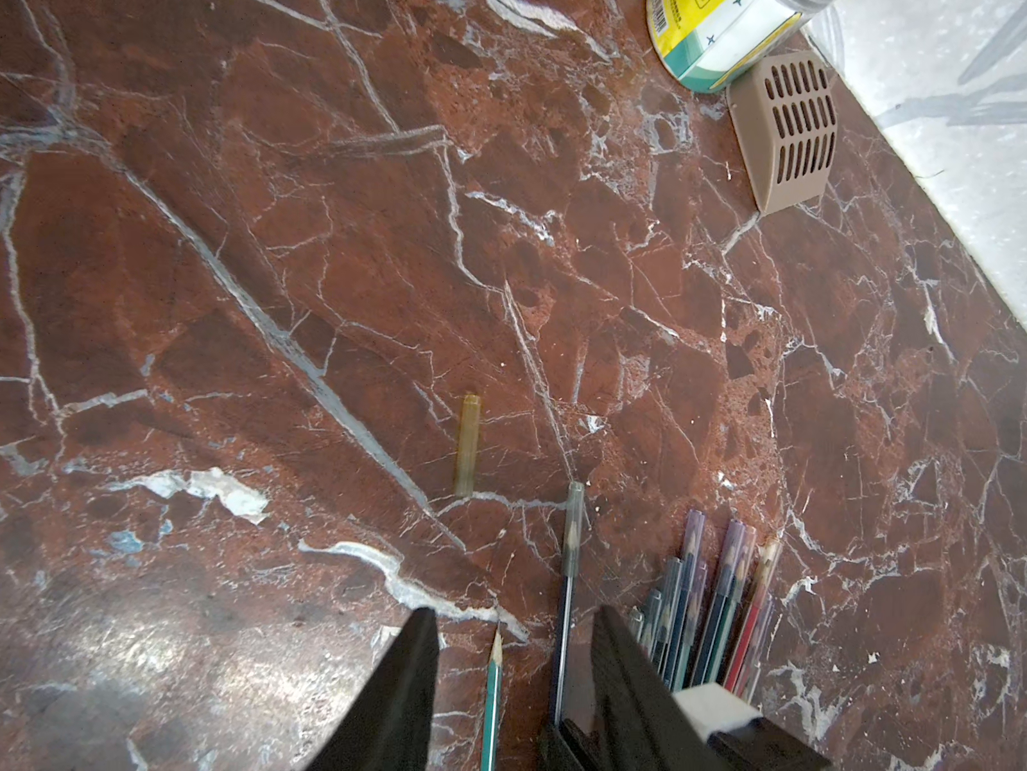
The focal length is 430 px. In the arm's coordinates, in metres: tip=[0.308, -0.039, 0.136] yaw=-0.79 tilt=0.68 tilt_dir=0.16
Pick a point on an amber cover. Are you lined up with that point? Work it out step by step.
Amber cover: at (467, 444)
Spot straight below the gripper: (402, 513)
Error right in the image ≈ 0.030 m
Error up in the image ≈ 0.031 m
Image right, in the arm's axes = (cos(yaw), sin(yaw)) = (cos(-0.79), sin(-0.79)) = (0.704, -0.710)
Image up, in the arm's axes = (-sin(yaw), cos(yaw)) = (0.710, 0.704)
Move = error right · image right + error up · image up = 0.030 · (0.704, -0.710) + 0.031 · (0.710, 0.704) = (0.043, 0.001) m
Target = tip + move = (0.308, -0.039) + (0.043, 0.001) = (0.351, -0.038) m
Length of the move = √(0.043² + 0.001²) = 0.043 m
Lined up (within 0.02 m)? 0.043 ≥ 0.02, so no
